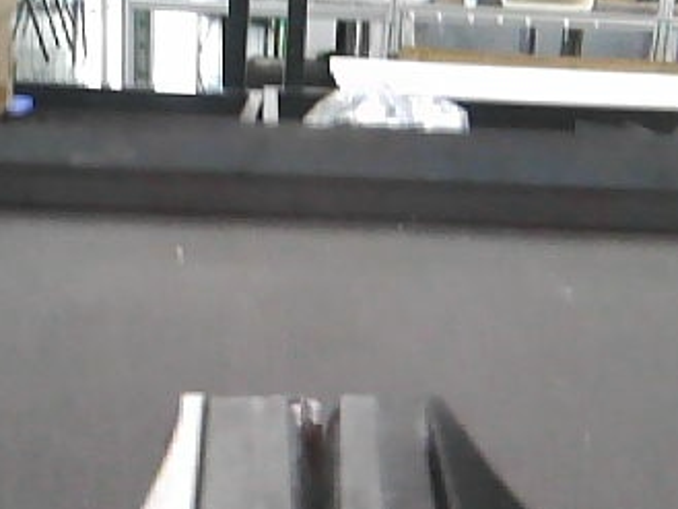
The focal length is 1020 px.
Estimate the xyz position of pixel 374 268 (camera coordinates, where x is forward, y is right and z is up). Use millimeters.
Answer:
(804, 27, -12)

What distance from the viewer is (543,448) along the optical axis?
1.786 ft

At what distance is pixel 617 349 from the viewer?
26.72 inches

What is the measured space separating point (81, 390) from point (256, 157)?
0.376 m

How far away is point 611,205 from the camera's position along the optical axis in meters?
0.946

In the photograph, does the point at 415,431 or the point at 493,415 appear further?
the point at 493,415

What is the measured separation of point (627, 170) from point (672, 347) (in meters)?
0.283

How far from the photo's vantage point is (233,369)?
2.010 ft

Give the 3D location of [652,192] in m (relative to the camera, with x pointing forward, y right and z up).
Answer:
(0.944, 0.286, 0.057)

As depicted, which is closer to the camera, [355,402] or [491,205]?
[355,402]

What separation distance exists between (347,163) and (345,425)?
0.808m

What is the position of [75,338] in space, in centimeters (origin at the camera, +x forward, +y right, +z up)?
(64.5, -16.7, -5.4)

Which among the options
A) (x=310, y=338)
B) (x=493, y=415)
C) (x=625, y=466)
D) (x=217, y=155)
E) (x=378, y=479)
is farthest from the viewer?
(x=217, y=155)

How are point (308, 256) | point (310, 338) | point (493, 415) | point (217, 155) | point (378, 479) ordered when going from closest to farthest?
point (378, 479) → point (493, 415) → point (310, 338) → point (308, 256) → point (217, 155)

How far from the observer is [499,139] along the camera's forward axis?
96.3 centimetres

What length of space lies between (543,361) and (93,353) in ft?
0.917

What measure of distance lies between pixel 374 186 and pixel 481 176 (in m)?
0.098

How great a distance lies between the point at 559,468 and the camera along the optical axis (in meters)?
0.524

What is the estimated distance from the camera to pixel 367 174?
0.919m

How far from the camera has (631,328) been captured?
2.351 ft

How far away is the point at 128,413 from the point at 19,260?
274mm

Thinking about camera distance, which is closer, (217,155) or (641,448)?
(641,448)

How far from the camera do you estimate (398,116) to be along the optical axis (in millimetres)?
1657
